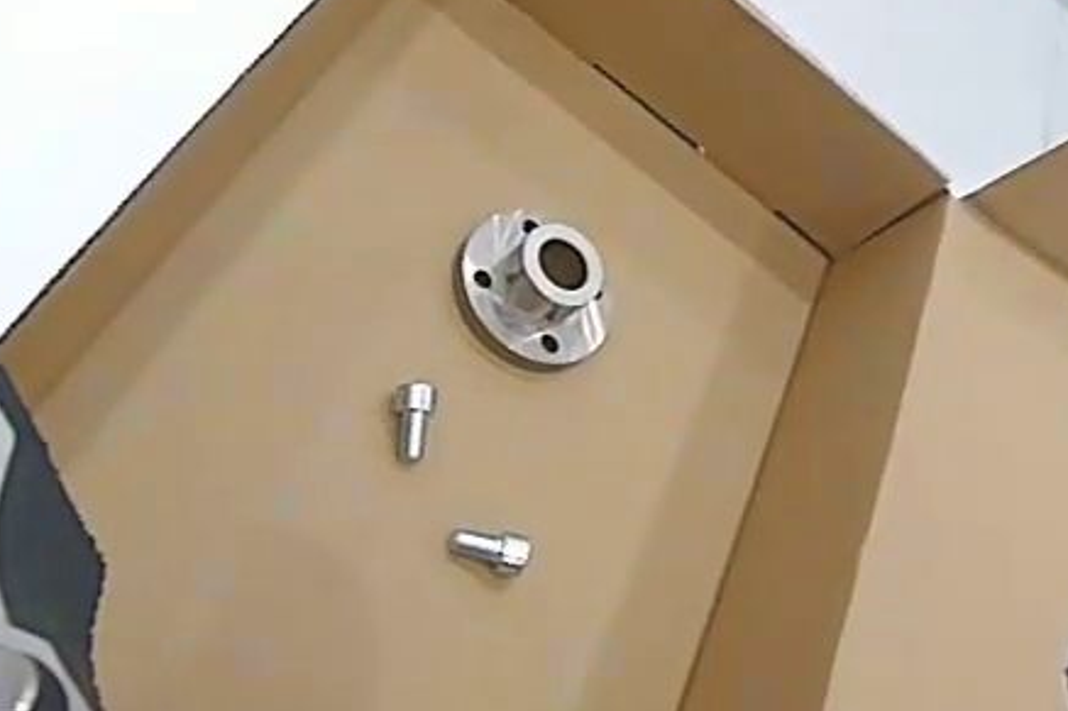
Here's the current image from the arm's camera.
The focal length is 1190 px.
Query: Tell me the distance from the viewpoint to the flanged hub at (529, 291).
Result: about 354 millimeters
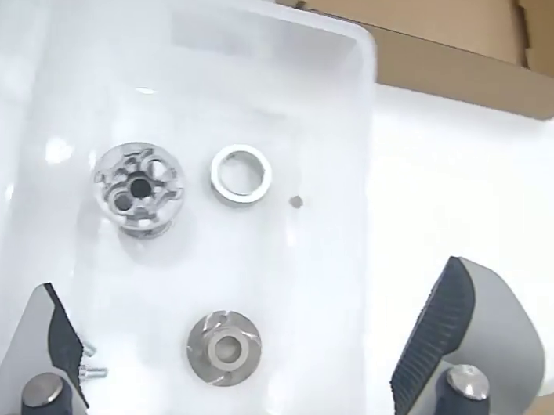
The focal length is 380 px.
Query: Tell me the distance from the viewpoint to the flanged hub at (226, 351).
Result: about 279 millimeters
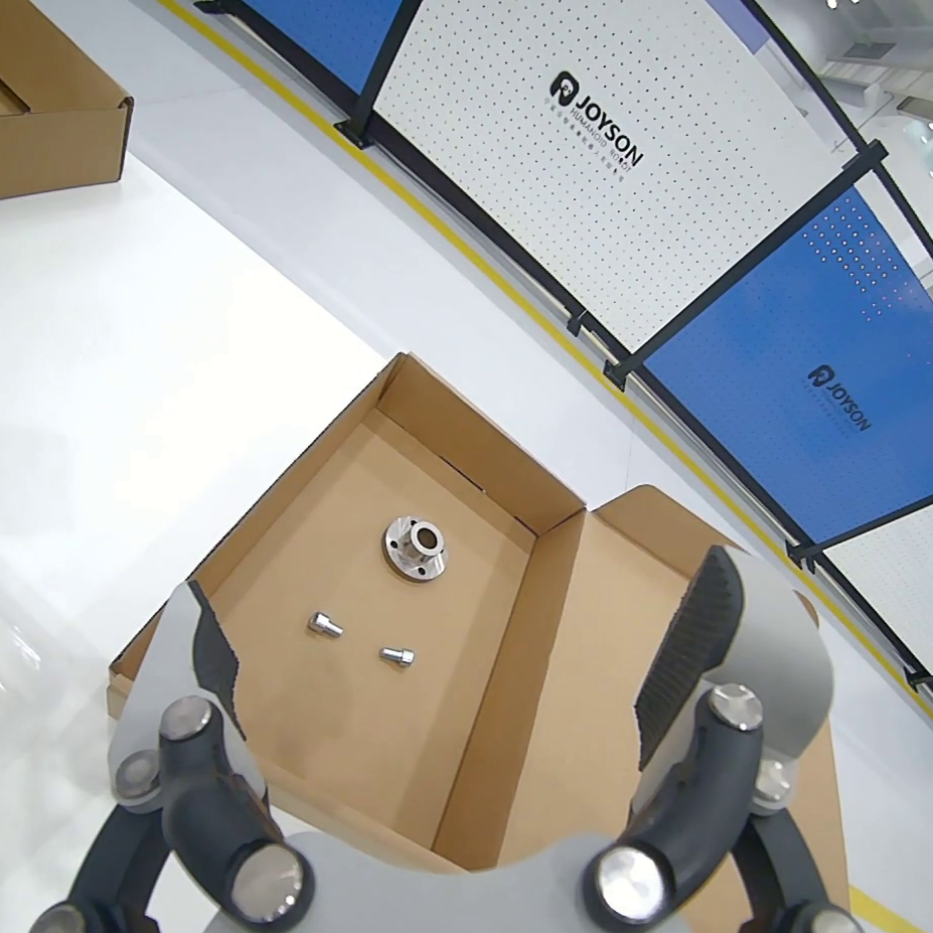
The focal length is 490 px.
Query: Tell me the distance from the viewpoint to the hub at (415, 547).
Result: about 352 millimeters
